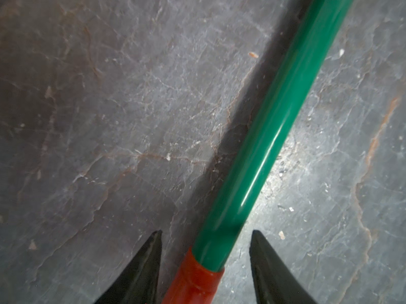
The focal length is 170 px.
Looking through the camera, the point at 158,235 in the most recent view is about 9.4 cm away.
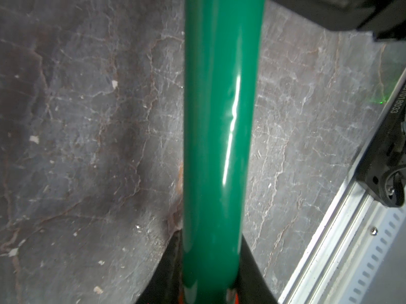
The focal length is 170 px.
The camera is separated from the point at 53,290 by 11.3 cm.
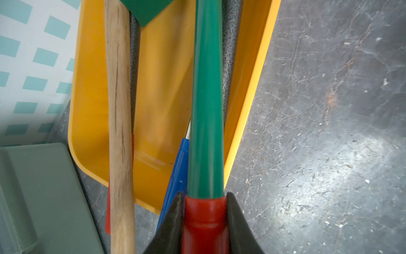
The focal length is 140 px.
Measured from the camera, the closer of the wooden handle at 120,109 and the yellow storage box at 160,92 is the wooden handle.
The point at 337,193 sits 18.6 cm from the camera.
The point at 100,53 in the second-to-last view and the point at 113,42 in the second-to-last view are 1.0 cm apart.
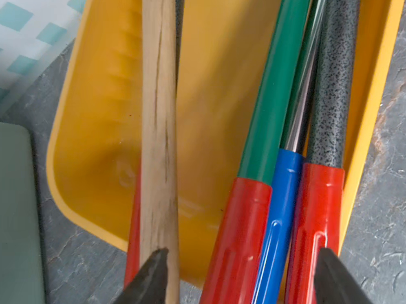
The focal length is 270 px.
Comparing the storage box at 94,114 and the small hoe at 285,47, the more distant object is the storage box.
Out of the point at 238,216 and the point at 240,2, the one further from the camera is the point at 240,2.
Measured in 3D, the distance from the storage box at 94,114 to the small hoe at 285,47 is 18.6 cm.
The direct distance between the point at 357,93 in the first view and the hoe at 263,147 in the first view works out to 9.2 cm.
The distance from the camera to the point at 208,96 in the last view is 27.2 cm.
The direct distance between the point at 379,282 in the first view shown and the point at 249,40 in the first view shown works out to 20.3 cm.
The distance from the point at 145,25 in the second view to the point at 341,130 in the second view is 19.1 cm.
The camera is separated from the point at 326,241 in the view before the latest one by 19.2 cm.
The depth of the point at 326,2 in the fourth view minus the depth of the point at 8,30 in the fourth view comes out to -18.5 cm.
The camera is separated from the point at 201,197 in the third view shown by 7.4 cm.
